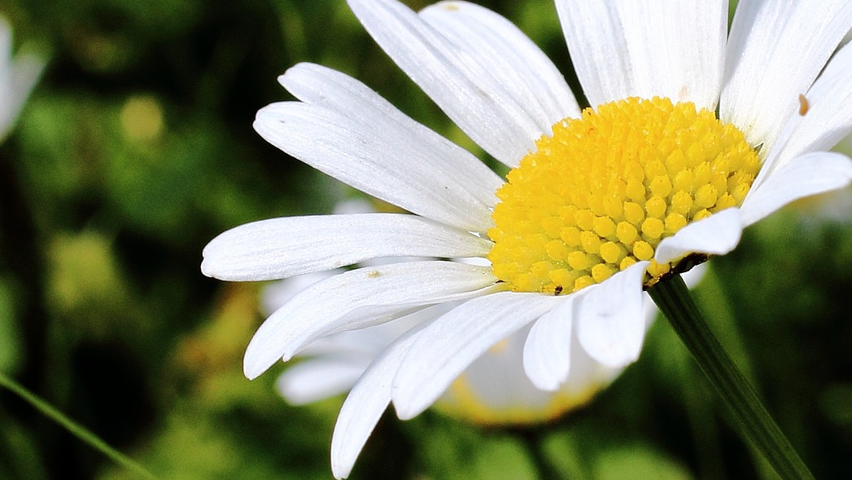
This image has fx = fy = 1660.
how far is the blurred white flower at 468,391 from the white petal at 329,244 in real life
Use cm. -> Straight line: 2.8 cm.
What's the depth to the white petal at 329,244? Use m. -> Estimated at 0.091 m.
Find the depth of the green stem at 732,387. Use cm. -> It's 8.1 cm away.
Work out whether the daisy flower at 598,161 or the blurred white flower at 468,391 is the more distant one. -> The blurred white flower lies farther out.
